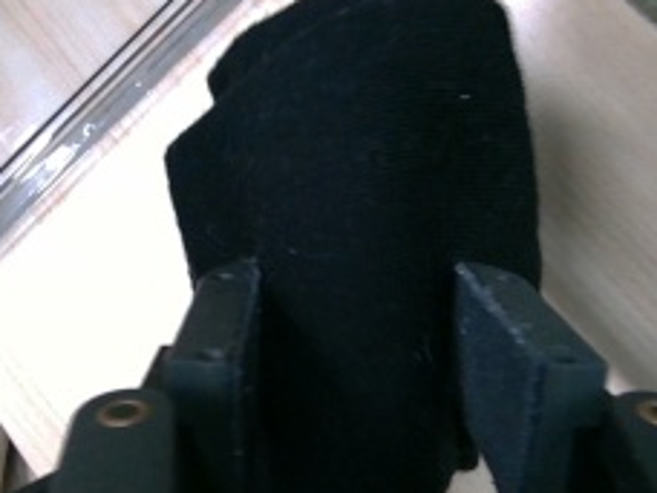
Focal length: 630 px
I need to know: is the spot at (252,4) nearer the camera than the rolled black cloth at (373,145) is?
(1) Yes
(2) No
(2)

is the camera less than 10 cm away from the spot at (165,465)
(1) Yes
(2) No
(1)

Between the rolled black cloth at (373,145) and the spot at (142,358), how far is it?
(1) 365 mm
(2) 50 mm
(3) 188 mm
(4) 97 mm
(4)

